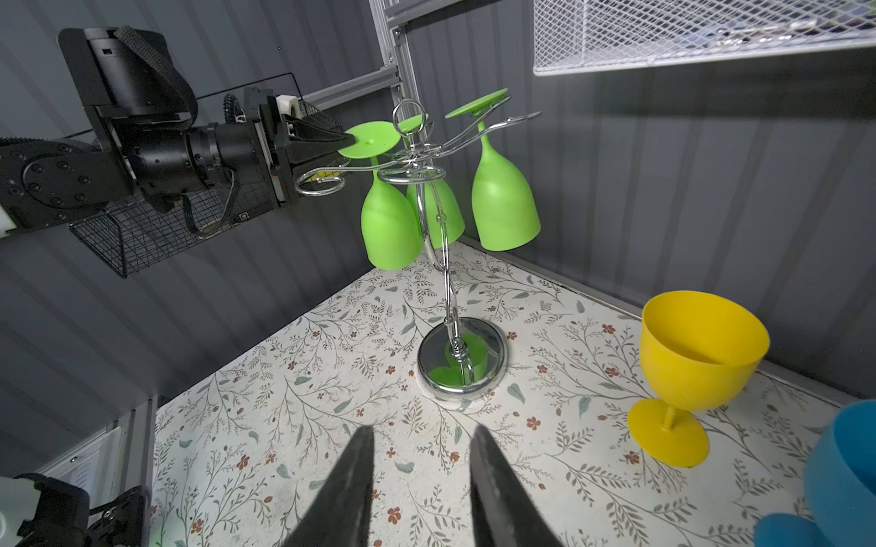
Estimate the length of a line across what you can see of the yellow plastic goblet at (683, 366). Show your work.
Real span ≈ 18.3 cm
Edges: (639, 444), (723, 298)
Apparent span = sqrt((723 - 639)^2 + (444 - 298)^2) = 168 px
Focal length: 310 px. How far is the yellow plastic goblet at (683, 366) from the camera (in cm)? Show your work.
Depth = focal length * real span / apparent span = 310 * 18.3 / 168 = 33.8 cm
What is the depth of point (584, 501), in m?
0.328
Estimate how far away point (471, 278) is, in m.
0.661
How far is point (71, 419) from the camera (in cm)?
56.2
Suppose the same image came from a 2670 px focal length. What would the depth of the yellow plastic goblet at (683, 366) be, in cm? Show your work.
Depth = focal length * real span / apparent span = 2670 * 18.3 / 168 = 290.8 cm
